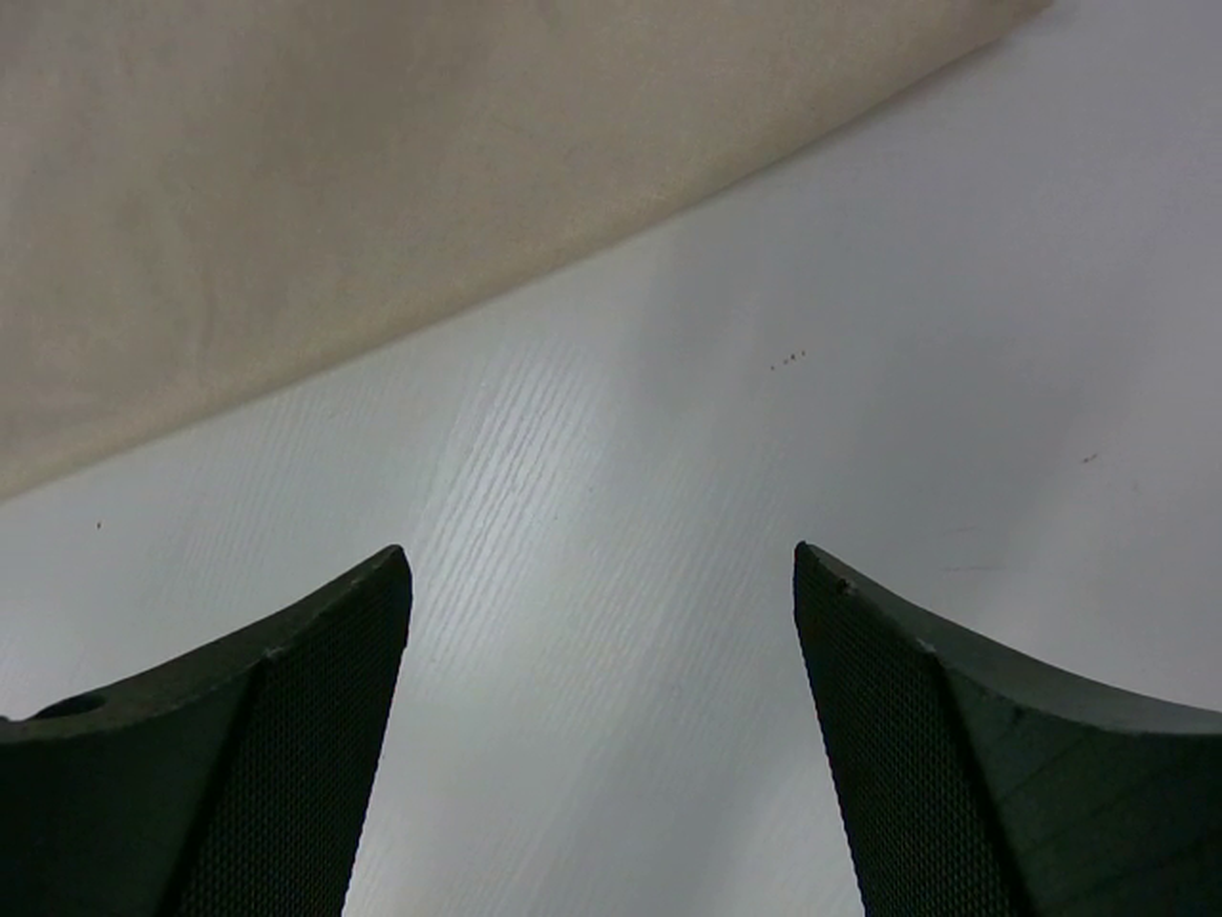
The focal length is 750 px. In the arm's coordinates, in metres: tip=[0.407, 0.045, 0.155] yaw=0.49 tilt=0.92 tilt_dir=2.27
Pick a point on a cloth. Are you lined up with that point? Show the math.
Cloth: pixel (260, 190)
Going straight down, the gripper lands at: (698, 523)
Offset right in the picture ≈ -0.200 m
Offset up in the picture ≈ 0.151 m
Picture right, in the arm's axes = (cos(yaw), sin(yaw)) = (cos(0.49), sin(0.49)) = (0.882, 0.471)
Picture up, in the arm's axes = (-sin(yaw), cos(yaw)) = (-0.471, 0.882)
Move = offset right × picture right + offset up × picture up = -0.200 × (0.882, 0.471) + 0.151 × (-0.471, 0.882) = (-0.248, 0.039) m
Target = tip + move = (0.407, 0.045) + (-0.248, 0.039) = (0.159, 0.084) m
Length of the move = √((-0.248)² + 0.039²) = 0.251 m
Lined up (within 0.02 m)? 0.251 ≥ 0.02, so no
